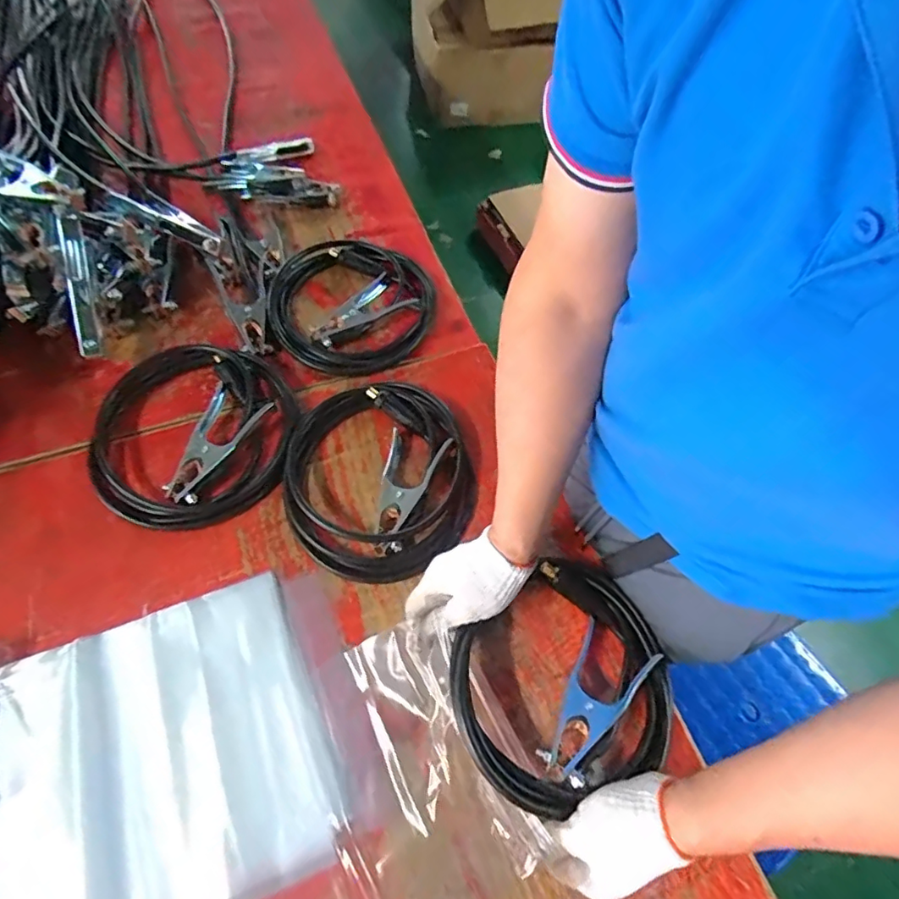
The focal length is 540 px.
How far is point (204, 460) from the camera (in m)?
0.659
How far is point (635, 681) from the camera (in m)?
0.507
